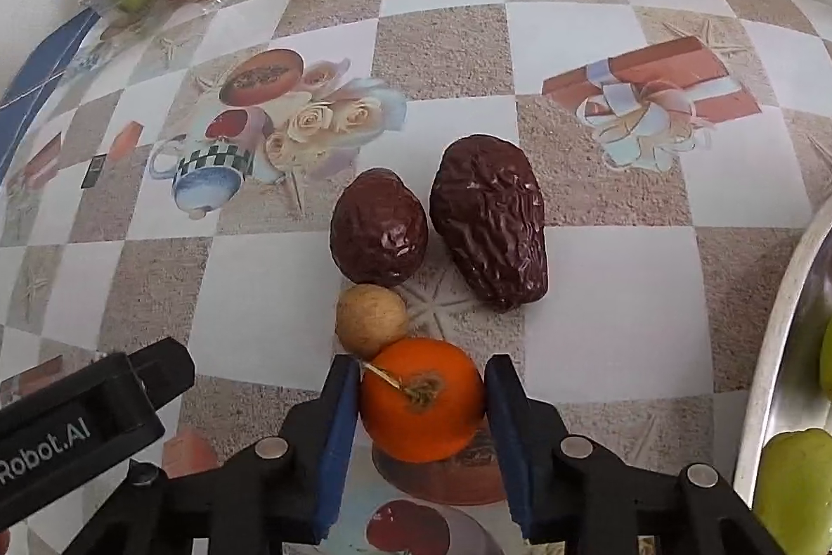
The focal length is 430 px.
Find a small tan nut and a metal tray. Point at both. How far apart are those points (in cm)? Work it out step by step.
Small tan nut: at (371, 319), depth ≈ 12.3 cm
Metal tray: at (778, 336), depth ≈ 8.7 cm
Gap in the image plane ≈ 11.3 cm
Depth gap = 12.3 − 8.7 = 3.6 cm
Distance = √(gap in the image plane² + depth gap²) = √(11.3² + 3.6²) = 11.9 cm
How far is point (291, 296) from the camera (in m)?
0.157
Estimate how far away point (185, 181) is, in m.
0.193
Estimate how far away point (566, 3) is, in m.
0.181
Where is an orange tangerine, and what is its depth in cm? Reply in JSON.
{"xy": [420, 401], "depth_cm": 10.6}
